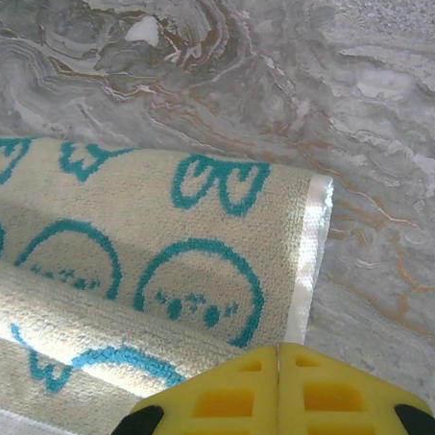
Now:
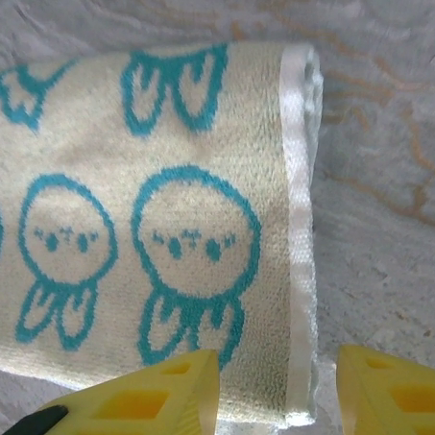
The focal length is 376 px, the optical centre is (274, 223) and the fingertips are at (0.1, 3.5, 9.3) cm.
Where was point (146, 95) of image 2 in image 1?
[196, 180]
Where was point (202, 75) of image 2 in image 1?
[247, 177]
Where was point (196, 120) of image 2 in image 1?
[234, 207]
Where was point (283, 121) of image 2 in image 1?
[304, 224]
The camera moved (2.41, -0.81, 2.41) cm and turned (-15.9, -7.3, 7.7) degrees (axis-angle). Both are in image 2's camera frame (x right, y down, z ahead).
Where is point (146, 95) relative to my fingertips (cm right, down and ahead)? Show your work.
Match in image 1: (196, 180)
Lens distortion: small
Without the rotation = (196, 180) rotated by (15.9, 7.3, -7.7) degrees = (229, 79)
Shift in x = 229 - 146 = 83 px
Pixels from centre = 229 - 274 = -45 px
Depth = (focal length × move right - pixels from centre × move ahead) / shift = (376 × 2.41 - (-45) × 2.41) / 83 = (906.16 - (-108.45)) / 83 = 1014.61 / 83 = 12.2 cm
Right of the camera = (x - centre x) × depth / focal length = (146 - 274) × 12.2 / 376 = -4.2 cm
Down from the camera = (y - centre y) × depth / focal length = (95 - 223) × 12.2 / 376 = -4.2 cm
Offset = (right, down, depth) - fingertips = (-4.2, -4.2, 12.2) - (0.1, 3.5, 9.3) = (-4.3, -7.7, 2.9) cm
Would the fingertips close on that exact spot? no
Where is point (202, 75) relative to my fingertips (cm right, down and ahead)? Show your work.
Match in image 1: (247, 177)
Lens distortion: small
Without the rotation = (247, 177) rotated by (15.9, 7.3, -7.7) degrees = (281, 66)
Shift in x = 281 - 202 = 79 px
Pixels from centre = 281 - 274 = 7 px
Depth = (focal length × move right - pixels from centre × move ahead) / shift = (376 × 2.41 - 7 × 2.41) / 79 = (906.16 - 16.87) / 79 = 889.29 / 79 = 11.3 cm
Right of the camera = (x - centre x) × depth / focal length = (202 - 274) × 11.3 / 376 = -2.2 cm
Down from the camera = (y - centre y) × depth / focal length = (75 - 223) × 11.3 / 376 = -4.4 cm
Offset = (right, down, depth) - fingertips = (-2.2, -4.4, 11.3) - (0.1, 3.5, 9.3) = (-2.3, -7.9, 2.0) cm
Would the fingertips close on that exact spot? no
